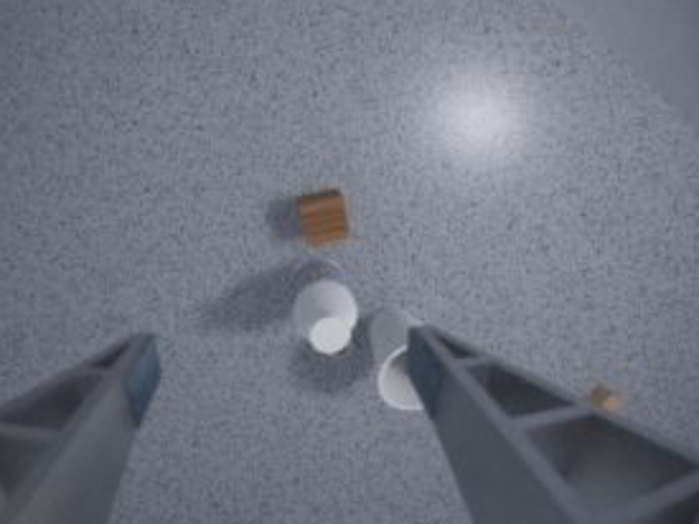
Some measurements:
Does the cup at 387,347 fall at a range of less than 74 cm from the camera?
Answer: Yes
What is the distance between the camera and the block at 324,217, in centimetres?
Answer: 38.4 cm
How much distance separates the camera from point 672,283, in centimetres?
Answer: 52.8 cm
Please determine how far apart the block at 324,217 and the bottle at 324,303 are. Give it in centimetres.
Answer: 8.0 cm
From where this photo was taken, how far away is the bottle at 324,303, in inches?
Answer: 13.6 in
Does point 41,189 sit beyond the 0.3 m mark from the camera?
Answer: Yes
